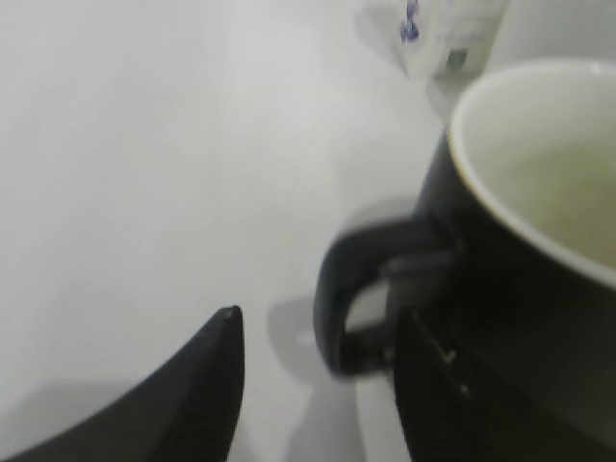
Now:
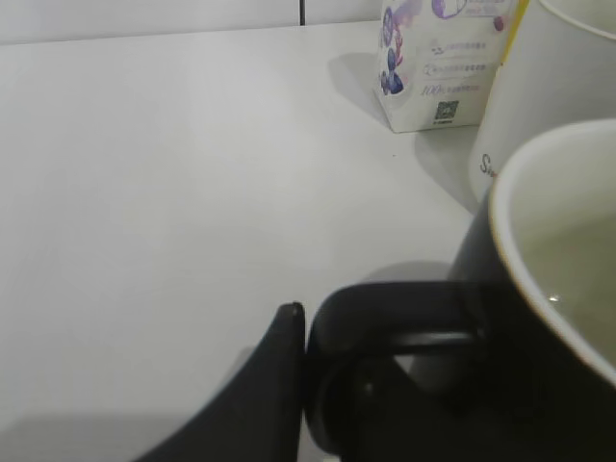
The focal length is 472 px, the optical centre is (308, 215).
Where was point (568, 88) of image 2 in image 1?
[549, 31]
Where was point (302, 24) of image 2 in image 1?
out of view
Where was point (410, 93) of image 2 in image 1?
[425, 41]
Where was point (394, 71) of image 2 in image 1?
[411, 19]
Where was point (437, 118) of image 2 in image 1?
[448, 65]
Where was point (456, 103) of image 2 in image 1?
[466, 51]
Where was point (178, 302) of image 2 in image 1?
[223, 200]
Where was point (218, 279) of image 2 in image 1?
[254, 186]
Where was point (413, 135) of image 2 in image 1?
[426, 80]
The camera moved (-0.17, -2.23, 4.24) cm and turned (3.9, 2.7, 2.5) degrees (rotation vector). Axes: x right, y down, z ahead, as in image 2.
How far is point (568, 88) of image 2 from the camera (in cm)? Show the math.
Same point in image 1: (549, 31)
Lens distortion: small
Without the rotation = (549, 31) rotated by (-3.9, -2.7, -2.5) degrees = (509, 61)
Parallax in x = 509 - 568 = -59 px
Pixels from centre = 509 - 308 = 201 px
Depth = (focal length * move right - pixels from centre * move ahead) / parallax = (472 * (-0.17) - 201 * 4.24) / (-59) = (-80.24 - 852.24) / (-59) = -932.48 / (-59) = 15.8 cm
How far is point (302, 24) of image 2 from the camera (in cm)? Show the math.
Same point in image 1: out of view, so can't triangulate
Depth: about 37.8 cm
